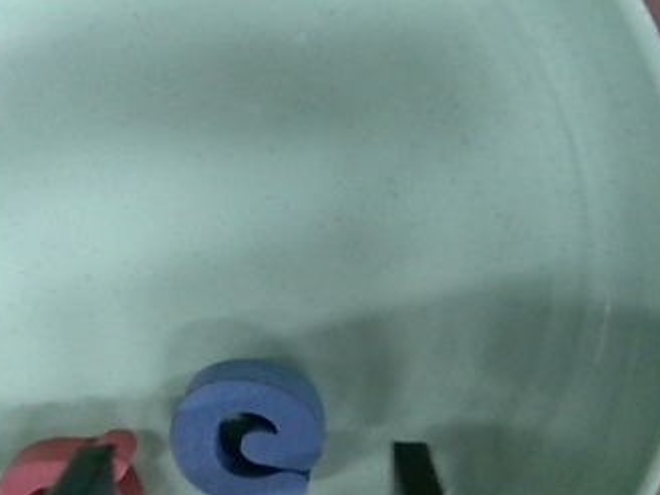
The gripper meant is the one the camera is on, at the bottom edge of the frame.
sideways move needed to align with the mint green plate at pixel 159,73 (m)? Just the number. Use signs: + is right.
-0.016
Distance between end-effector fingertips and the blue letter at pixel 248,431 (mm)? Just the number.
12
